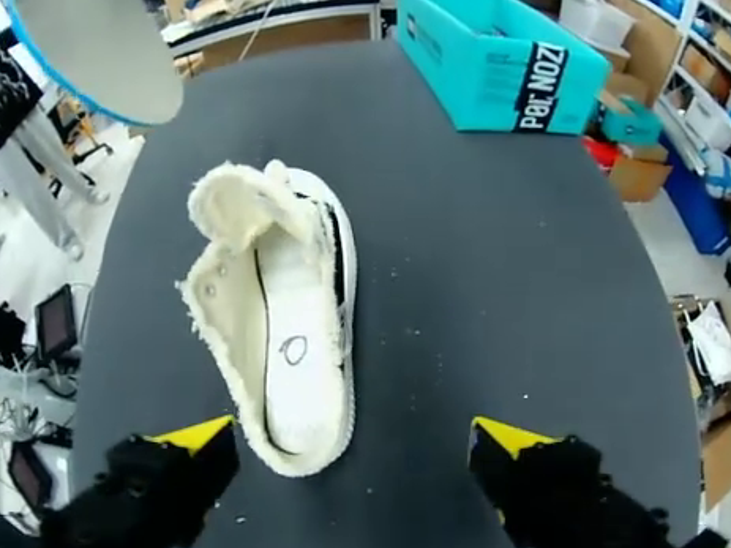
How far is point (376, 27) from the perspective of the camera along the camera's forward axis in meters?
1.090

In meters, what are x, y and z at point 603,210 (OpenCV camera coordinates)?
(0.305, -0.086, 0.338)

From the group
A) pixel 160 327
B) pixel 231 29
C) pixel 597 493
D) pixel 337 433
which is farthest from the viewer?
pixel 231 29

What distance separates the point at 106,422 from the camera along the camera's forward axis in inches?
9.08

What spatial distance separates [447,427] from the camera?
0.232 m

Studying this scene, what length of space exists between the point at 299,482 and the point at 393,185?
0.991ft

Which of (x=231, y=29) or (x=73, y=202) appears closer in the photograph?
(x=231, y=29)

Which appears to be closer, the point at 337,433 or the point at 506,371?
the point at 337,433

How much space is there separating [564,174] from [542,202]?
0.080 metres

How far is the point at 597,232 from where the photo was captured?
0.321 metres

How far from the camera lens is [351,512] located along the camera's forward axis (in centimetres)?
20.1

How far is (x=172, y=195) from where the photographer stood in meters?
0.371

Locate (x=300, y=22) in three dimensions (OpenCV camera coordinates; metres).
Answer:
(-0.238, -0.999, 1.014)

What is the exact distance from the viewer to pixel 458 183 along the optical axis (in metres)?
0.354

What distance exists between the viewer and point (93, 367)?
0.259 meters

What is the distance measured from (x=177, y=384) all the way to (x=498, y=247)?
0.331 meters

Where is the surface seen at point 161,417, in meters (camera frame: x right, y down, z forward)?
(-0.183, 0.127, 0.236)

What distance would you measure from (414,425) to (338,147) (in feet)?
1.058

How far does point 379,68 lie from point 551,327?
0.493 m

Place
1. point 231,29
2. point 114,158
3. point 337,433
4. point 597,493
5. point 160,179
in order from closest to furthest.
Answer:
1. point 597,493
2. point 337,433
3. point 160,179
4. point 231,29
5. point 114,158

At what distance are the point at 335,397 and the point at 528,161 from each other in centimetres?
36.4

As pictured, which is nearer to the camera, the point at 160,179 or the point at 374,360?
the point at 374,360

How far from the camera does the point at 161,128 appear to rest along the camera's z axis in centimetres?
46.2
